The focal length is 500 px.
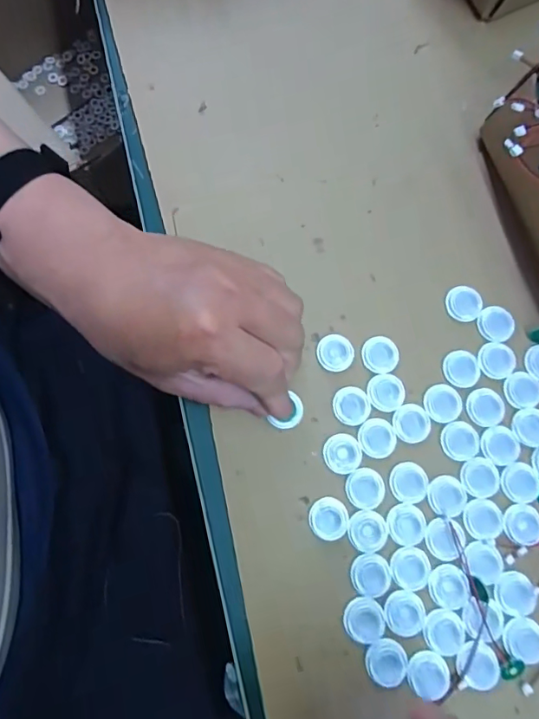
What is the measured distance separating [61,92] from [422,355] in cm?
106.7

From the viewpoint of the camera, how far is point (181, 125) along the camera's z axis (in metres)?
0.328

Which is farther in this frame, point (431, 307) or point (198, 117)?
point (431, 307)

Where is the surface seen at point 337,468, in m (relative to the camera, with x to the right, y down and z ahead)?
(0.037, 0.061, 0.320)

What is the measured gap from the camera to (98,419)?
424 millimetres

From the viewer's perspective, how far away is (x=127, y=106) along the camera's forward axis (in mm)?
325

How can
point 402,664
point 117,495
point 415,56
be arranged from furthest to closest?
point 117,495 → point 415,56 → point 402,664

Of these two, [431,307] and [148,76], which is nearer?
[148,76]

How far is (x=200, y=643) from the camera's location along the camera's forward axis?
0.433 m

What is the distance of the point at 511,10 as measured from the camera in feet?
1.168

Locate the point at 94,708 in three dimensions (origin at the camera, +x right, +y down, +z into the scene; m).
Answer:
(-0.147, 0.275, 0.439)

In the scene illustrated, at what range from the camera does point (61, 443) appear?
417 mm

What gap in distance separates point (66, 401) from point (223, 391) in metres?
0.189

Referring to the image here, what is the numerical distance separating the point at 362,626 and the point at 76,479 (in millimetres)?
243

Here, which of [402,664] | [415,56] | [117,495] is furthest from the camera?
[117,495]

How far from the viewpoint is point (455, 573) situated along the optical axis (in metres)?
0.321

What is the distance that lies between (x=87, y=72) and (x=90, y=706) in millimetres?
1146

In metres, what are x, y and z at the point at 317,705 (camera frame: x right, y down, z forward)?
(0.022, 0.183, 0.308)

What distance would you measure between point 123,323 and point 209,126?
169mm

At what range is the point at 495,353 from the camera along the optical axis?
0.335m

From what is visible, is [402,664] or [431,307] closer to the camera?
[402,664]

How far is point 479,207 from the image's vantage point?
0.357 m

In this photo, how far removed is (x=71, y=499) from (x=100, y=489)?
23mm
